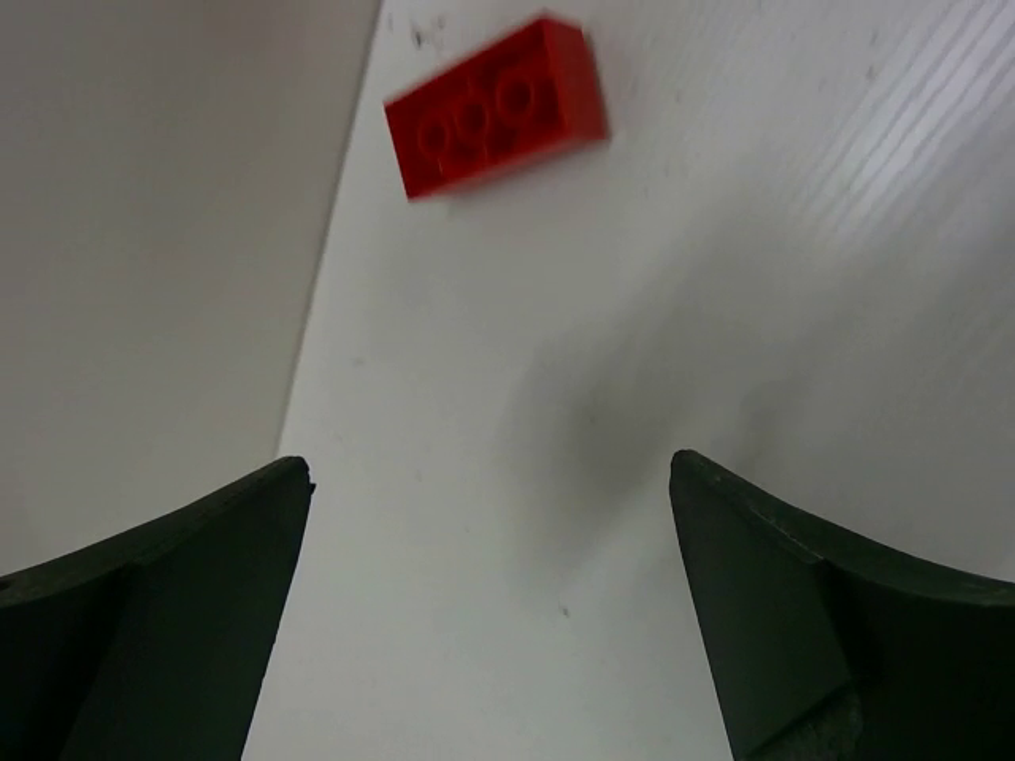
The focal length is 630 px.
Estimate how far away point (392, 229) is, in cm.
24.5
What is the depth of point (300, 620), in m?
0.382
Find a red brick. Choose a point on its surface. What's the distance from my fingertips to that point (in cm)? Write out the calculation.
Where the fingertips would meet: pixel (488, 466), depth ≈ 14.9 cm
Red brick: pixel (497, 107), depth ≈ 17.6 cm
Forward = object depth − fingertip depth = 17.6 − 14.9 = 2.7 cm
Right of the fingertips ≈ 0.1 cm
Down from the fingertips ≈ -9.8 cm
Distance = √(forward² + right² + down²) = √(2.7² + 0.1² + (-9.8)²) = 10.2 cm
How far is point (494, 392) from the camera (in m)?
0.238
